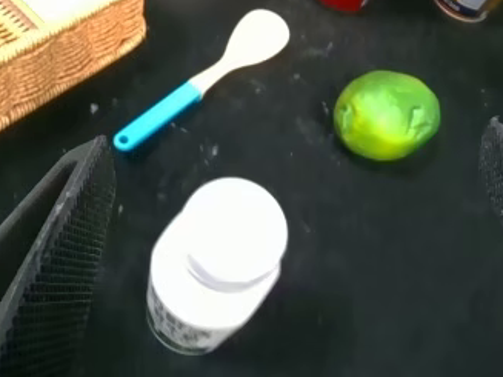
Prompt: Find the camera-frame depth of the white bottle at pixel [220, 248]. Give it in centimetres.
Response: Approx. 17.9cm.

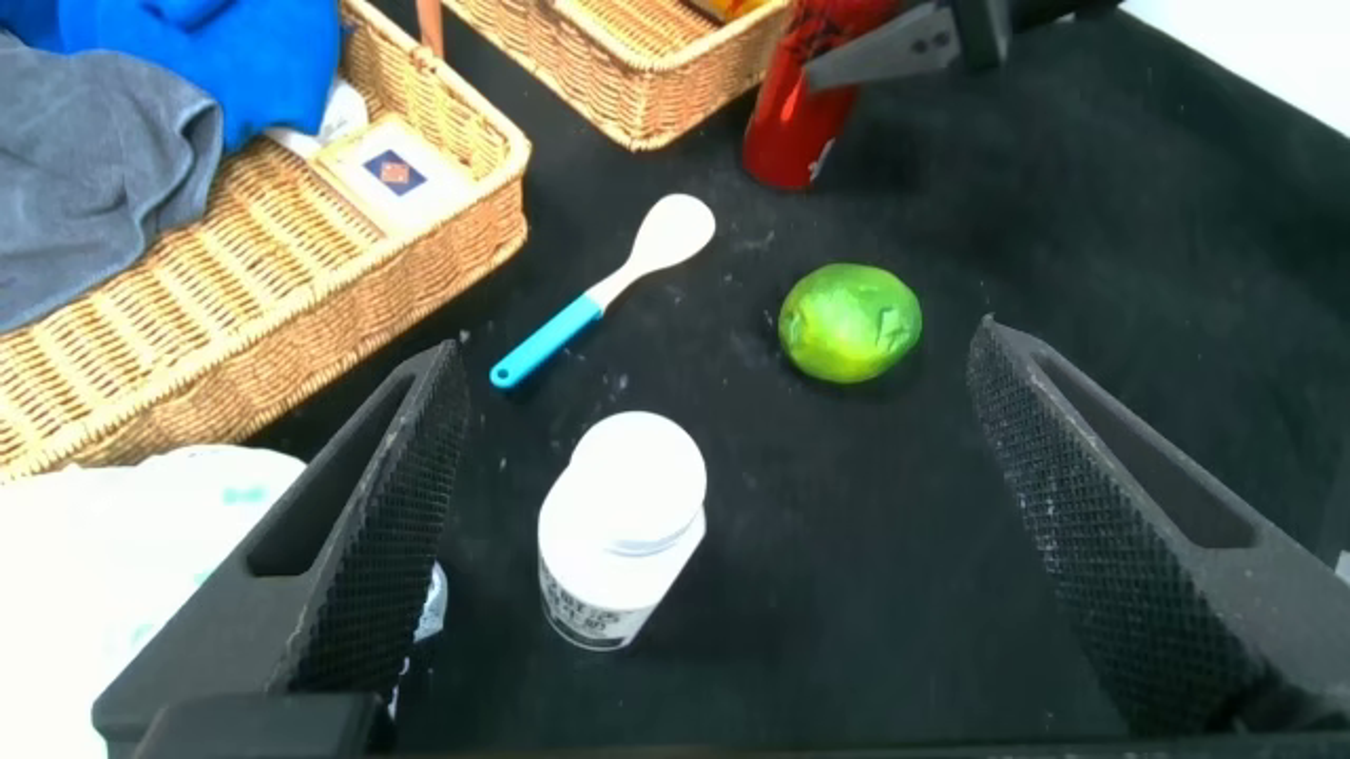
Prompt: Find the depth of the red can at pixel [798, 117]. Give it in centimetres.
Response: Approx. 41.7cm.

